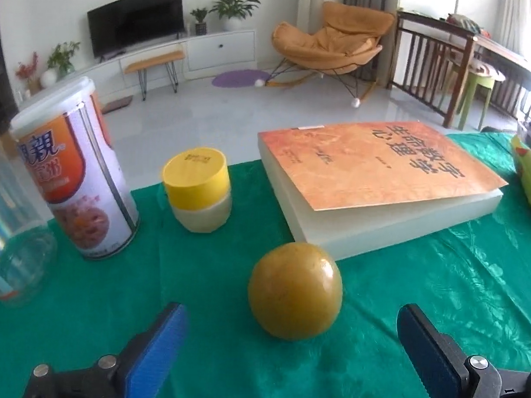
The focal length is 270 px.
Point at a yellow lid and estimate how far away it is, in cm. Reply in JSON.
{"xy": [198, 191], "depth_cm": 15.6}
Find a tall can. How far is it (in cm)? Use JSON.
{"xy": [74, 169], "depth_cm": 11.7}
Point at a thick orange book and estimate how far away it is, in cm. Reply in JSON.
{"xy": [374, 178], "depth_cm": 17.4}
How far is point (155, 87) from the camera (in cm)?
188.6
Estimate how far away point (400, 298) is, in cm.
15.6
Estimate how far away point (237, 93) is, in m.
1.715
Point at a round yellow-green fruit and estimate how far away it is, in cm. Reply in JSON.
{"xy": [295, 291], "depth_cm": 11.2}
